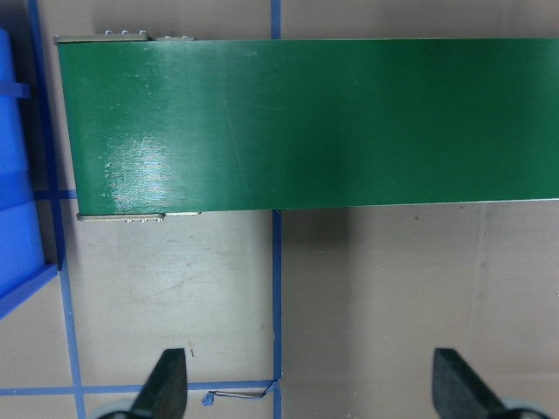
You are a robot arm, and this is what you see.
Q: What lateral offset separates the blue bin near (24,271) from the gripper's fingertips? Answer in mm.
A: left 273
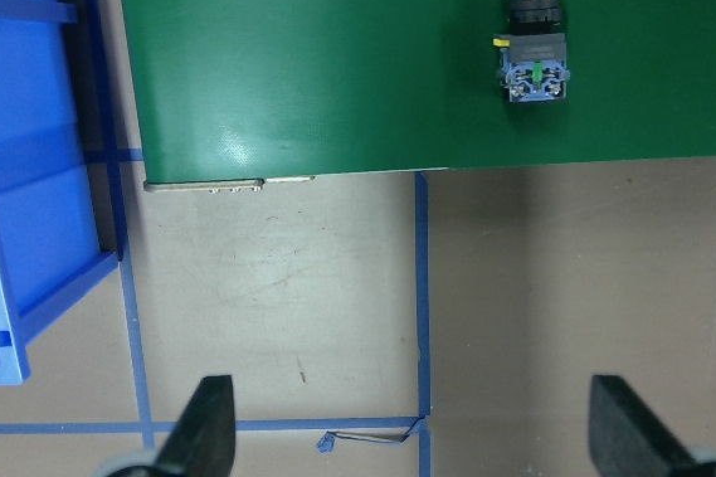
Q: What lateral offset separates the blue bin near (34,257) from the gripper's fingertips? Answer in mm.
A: left 232
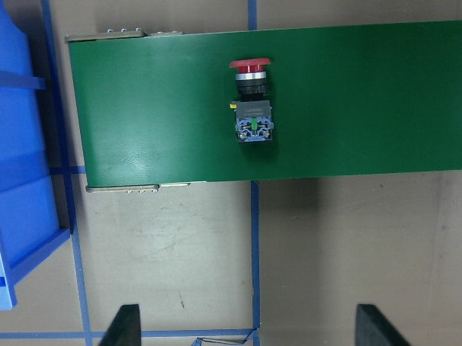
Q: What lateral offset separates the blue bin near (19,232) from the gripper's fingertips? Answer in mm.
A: left 231
